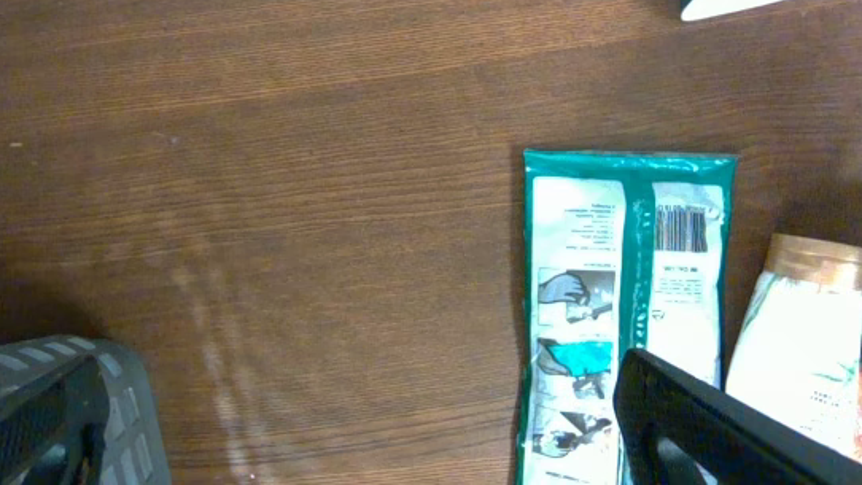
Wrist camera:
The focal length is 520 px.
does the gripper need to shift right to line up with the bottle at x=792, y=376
yes
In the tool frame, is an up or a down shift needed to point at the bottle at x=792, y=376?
down
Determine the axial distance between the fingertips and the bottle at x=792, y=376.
16.9 cm
